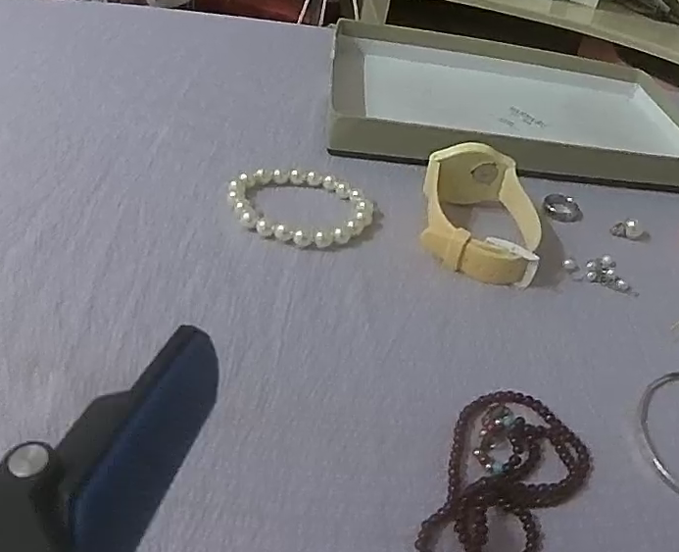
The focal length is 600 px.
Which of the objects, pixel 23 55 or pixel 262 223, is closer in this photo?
pixel 262 223

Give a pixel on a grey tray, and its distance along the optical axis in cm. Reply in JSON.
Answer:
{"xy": [376, 138], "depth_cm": 34.6}

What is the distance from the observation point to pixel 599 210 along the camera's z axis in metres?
0.341

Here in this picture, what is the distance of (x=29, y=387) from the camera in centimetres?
20.5

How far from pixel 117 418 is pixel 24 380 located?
14.7 cm

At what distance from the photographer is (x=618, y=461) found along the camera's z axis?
206mm

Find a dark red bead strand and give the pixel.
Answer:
(504,481)

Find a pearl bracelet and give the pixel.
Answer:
(300,209)

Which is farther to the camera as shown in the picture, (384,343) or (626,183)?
(626,183)

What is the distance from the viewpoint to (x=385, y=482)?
0.197m

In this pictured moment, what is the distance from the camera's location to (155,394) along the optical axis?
0.096m

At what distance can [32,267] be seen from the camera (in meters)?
0.251

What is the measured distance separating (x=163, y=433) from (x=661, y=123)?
0.499 m

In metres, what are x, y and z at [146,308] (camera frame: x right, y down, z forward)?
(-0.082, 0.016, 0.245)

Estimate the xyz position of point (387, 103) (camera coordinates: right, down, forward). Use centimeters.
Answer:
(3.3, -12.4, 42.0)

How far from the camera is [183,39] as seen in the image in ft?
1.542

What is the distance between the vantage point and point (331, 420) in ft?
0.705

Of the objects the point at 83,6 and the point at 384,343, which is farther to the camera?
the point at 83,6

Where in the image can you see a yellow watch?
(479, 226)

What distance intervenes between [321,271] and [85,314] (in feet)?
0.356

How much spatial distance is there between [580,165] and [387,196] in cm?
13.1

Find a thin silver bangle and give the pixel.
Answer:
(670, 457)
